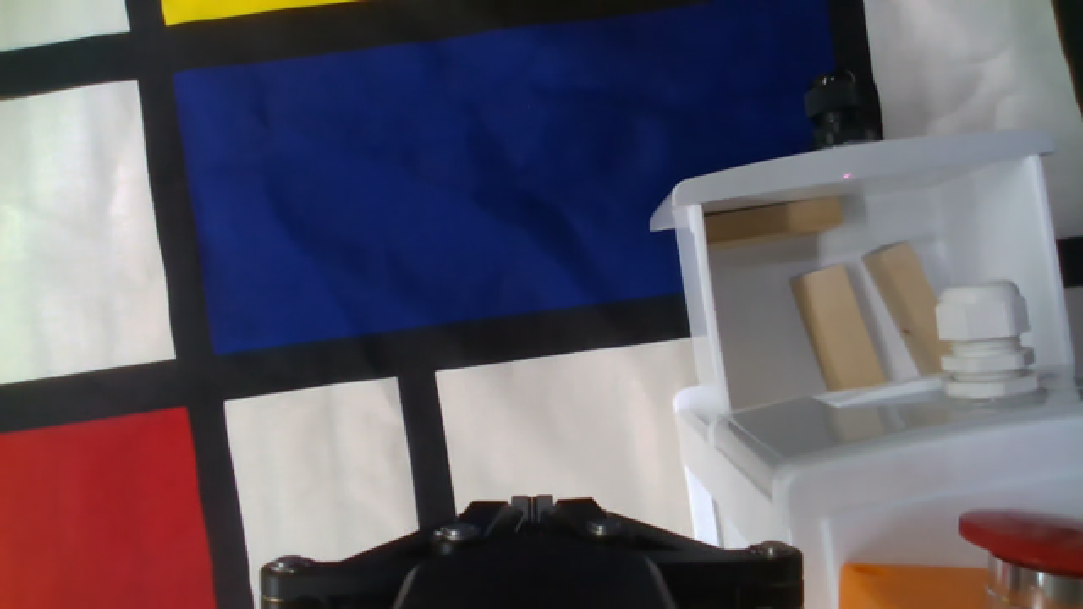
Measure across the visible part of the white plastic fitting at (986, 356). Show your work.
Actual span ~ 3.7 cm
Edge pixels: (977, 285), (992, 396)
Apparent span = sqrt((992 - 977)**2 + (396 - 285)**2) = 112 px
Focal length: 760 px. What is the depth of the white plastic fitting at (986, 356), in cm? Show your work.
Depth = focal length * actual span / apparent span = 760 * 3.7 / 112 = 25.1 cm
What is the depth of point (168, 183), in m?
0.427
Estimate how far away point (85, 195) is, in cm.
42.7
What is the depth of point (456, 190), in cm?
42.5
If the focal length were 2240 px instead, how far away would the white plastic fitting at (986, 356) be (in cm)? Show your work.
Depth = focal length * actual span / apparent span = 2240 * 3.7 / 112 = 74.0 cm
